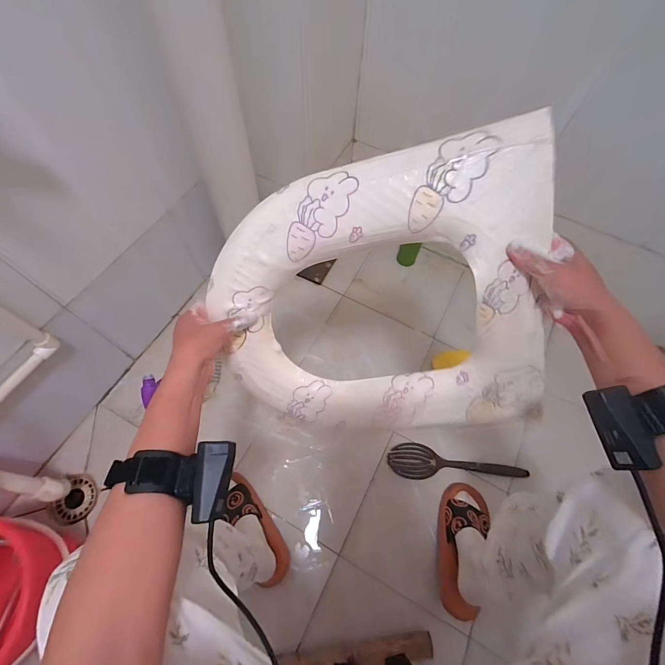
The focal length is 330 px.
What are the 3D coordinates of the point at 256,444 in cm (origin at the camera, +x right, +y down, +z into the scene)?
(-19.2, 28.3, 83.6)

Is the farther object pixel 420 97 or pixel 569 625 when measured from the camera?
pixel 420 97

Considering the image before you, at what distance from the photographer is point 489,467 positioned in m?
0.82

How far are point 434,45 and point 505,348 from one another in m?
0.62

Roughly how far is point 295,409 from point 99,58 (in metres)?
0.67

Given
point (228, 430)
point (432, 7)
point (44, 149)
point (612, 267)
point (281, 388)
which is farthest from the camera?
point (612, 267)

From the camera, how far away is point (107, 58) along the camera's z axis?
0.56m

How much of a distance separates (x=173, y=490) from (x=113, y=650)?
10.6cm

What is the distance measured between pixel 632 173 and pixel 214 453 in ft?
3.90

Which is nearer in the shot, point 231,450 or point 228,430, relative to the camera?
point 231,450

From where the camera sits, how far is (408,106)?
0.76 m

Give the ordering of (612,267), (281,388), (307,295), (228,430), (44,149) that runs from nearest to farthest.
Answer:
(281,388)
(44,149)
(228,430)
(307,295)
(612,267)

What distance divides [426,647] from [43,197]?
1.09 meters

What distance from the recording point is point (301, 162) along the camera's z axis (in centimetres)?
73.0

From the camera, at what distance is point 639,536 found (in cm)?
30.6

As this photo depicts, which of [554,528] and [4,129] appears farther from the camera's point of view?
[4,129]

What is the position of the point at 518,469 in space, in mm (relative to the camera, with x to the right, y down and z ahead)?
(463, 342, 821)

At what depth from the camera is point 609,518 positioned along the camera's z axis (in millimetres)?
338

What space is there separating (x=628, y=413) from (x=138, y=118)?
881 millimetres

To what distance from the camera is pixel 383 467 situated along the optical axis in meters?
0.82

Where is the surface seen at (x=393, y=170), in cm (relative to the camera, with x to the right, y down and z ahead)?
(6.3, -16.9, 34.4)

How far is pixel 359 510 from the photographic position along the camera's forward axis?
77.9cm

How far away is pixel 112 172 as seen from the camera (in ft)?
2.15
